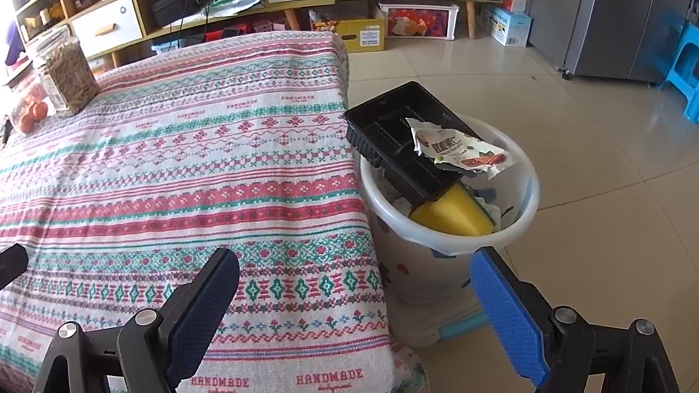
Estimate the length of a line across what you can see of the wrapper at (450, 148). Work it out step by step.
True size ≈ 9.0 cm
Edge pixels: (411, 134), (504, 169)
Size in the image = √((504 − 411)² + (169 − 134)²) = 99 px
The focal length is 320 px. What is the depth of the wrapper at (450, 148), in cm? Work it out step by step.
Depth = focal length × true size / size in the image = 320 × 9.0 / 99 = 29.1 cm
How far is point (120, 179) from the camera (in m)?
0.288
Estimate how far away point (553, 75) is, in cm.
108.2
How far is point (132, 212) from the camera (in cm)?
25.4
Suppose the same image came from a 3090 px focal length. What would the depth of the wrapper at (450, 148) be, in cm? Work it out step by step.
Depth = focal length × true size / size in the image = 3090 × 9.0 / 99 = 280.9 cm
